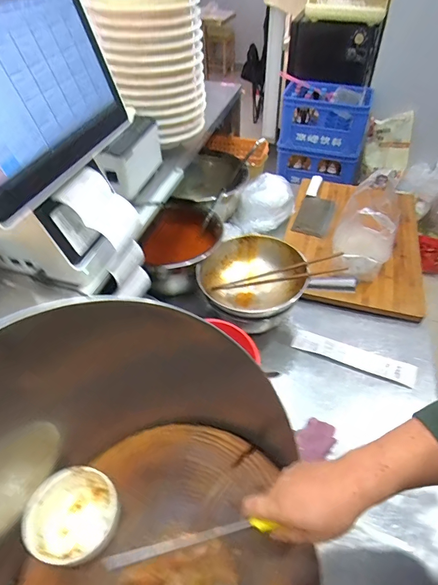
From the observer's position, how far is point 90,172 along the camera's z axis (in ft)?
1.706

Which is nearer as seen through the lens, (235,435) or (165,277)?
(235,435)

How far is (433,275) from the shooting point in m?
2.045

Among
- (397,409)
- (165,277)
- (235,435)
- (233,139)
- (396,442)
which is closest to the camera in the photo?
(396,442)

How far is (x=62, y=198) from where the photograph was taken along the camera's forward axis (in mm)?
478

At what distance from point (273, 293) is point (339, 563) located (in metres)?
0.496

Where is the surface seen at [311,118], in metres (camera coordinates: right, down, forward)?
(0.428, -0.800, 1.722)

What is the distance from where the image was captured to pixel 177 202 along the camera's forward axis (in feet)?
3.118

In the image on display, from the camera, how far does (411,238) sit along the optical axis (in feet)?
3.379

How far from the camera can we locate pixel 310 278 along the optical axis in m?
0.766

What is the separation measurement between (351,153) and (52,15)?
1594 mm

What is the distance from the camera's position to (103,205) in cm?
52.3

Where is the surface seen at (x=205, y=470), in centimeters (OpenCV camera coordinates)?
(-1.9, 26.5, 54.7)

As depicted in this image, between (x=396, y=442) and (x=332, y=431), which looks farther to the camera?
(x=332, y=431)

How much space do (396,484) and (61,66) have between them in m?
0.596

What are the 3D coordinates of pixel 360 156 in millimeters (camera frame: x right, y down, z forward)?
(683, -653, 1779)

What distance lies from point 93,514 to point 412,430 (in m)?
0.425

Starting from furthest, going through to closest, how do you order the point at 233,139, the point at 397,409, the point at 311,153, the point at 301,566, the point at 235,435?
the point at 311,153 > the point at 233,139 > the point at 397,409 > the point at 235,435 > the point at 301,566

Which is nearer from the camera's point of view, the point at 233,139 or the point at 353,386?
the point at 353,386

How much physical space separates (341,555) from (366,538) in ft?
0.156

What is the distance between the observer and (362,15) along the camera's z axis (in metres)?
1.599

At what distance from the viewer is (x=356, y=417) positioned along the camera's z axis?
2.393ft

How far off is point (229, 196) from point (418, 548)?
88.9 cm
